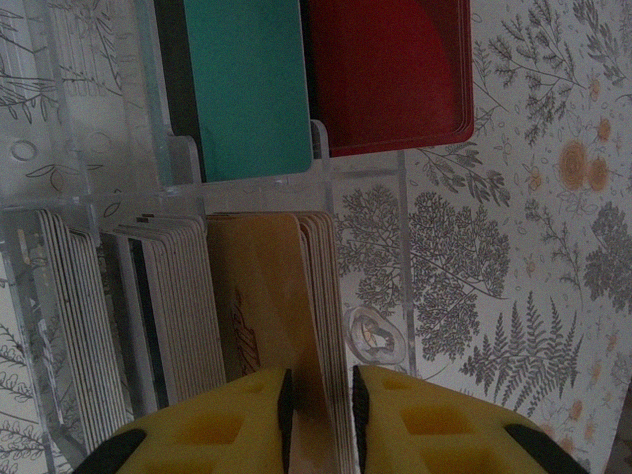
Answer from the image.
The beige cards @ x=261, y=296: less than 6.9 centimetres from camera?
No.
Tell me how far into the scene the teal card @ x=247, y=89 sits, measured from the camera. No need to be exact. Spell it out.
Eleven centimetres.
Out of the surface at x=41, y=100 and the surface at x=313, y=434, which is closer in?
The surface at x=313, y=434.
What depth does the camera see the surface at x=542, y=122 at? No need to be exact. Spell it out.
Twenty-nine centimetres.
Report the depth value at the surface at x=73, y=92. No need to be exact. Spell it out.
Fourteen centimetres.
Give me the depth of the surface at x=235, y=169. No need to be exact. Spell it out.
Twelve centimetres.
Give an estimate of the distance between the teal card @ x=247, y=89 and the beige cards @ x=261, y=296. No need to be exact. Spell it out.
Six centimetres.
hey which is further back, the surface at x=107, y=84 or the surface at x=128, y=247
The surface at x=107, y=84.
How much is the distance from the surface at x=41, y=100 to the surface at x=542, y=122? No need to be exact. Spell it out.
Thirty-one centimetres.
